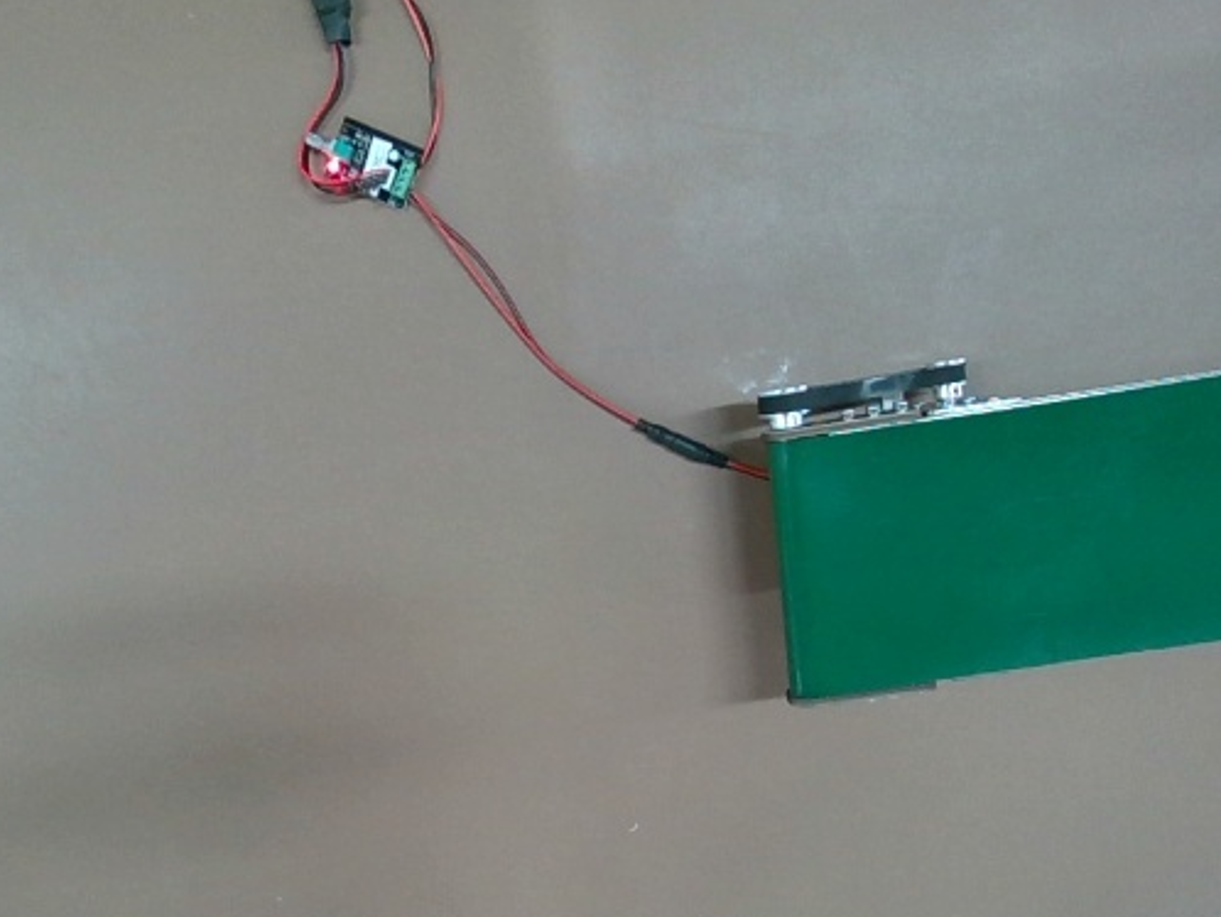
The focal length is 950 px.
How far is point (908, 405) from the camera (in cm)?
52.2
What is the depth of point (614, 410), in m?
0.577
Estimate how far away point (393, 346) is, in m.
0.573
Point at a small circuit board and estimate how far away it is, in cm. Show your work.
Position in the image: (383, 163)
Opposite edges: (332, 146), (413, 180)
Size in pixels = √((413 − 332)² + (180 − 146)²) = 88 px
True size ≈ 5.0 cm
Depth = focal length × true size ÷ size in pixels = 950 × 5.0 ÷ 88 = 54.0 cm
